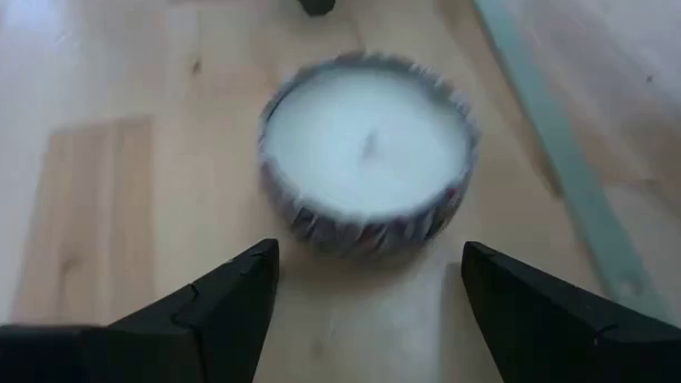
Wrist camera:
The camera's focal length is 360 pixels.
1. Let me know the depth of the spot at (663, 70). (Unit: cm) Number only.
16.6
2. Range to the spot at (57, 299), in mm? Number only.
104
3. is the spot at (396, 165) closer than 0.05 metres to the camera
Nope
